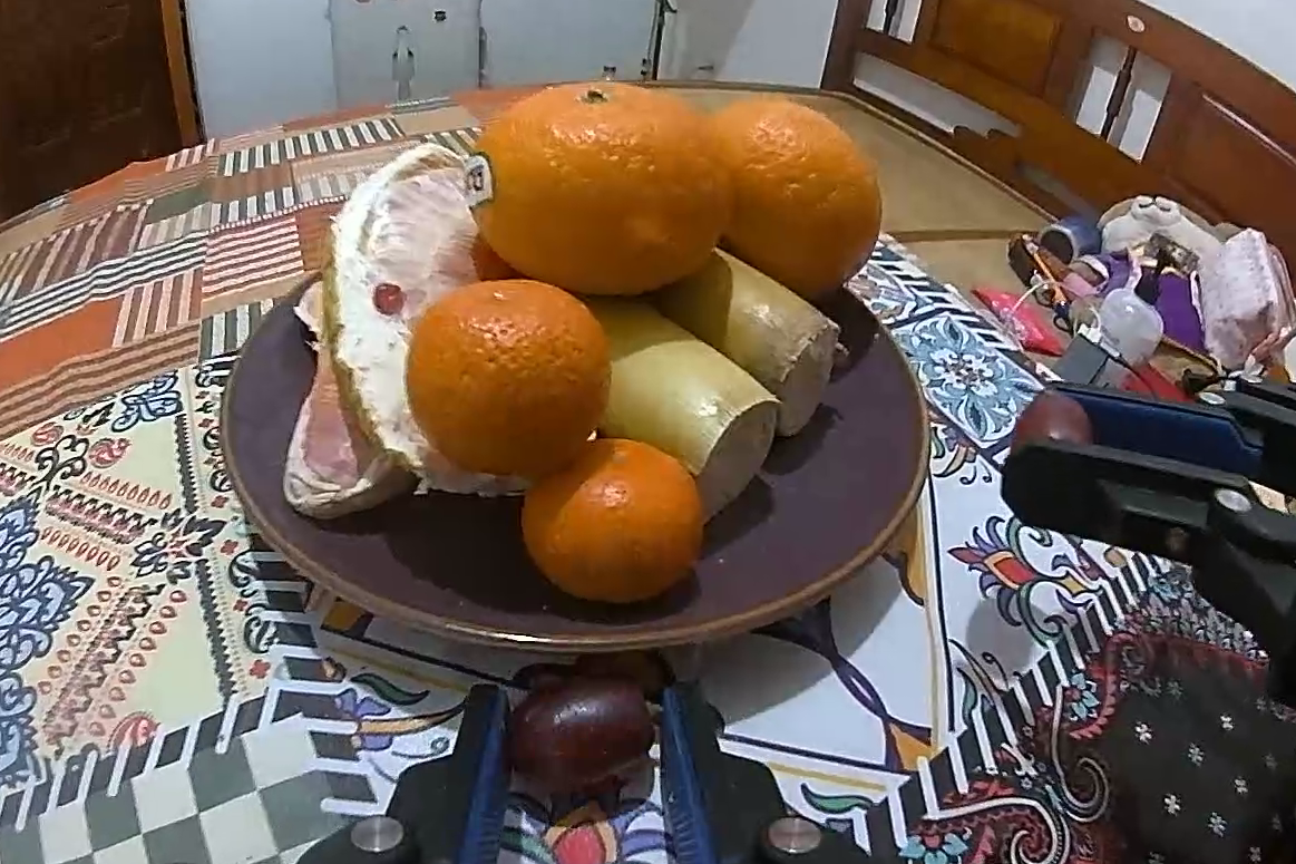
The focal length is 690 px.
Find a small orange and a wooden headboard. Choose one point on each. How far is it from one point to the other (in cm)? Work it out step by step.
Small orange: at (616, 524), depth ≈ 11.9 cm
Wooden headboard: at (1006, 31), depth ≈ 88.3 cm
Difference in the image plane ≈ 127.2 cm
Depth difference = 88.3 − 11.9 = 76.4 cm
Total distance = √(difference in the image plane² + depth difference²) = √(127.2² + 76.4²) = 148.4 cm
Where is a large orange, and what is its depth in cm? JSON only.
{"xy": [603, 192], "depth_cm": 13.1}
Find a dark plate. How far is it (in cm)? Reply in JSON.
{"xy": [442, 564], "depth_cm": 14.3}
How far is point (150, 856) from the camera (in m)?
0.108
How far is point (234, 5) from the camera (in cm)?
123.7
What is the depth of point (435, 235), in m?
0.157
